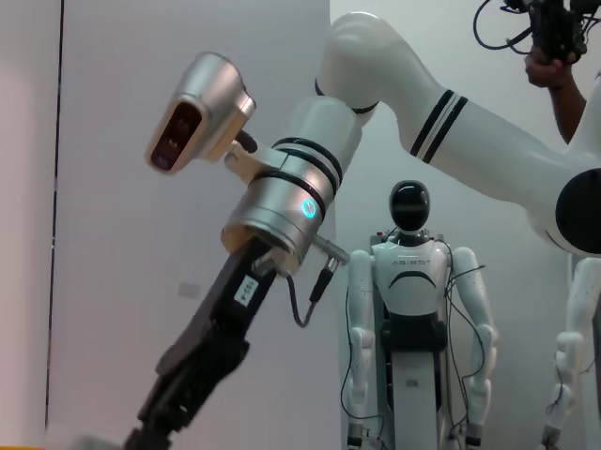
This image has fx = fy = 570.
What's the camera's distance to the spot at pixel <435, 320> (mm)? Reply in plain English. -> In camera coordinates, the spot at pixel <435, 320> has a depth of 2355mm.
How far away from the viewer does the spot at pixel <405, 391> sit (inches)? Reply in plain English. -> The spot at pixel <405, 391> sits 98.5in from the camera.
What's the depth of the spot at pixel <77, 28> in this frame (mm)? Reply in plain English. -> From the lens, the spot at pixel <77, 28> is about 863mm away.
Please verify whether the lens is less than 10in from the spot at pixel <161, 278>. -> Nope
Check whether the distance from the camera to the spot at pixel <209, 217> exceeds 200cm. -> Nope
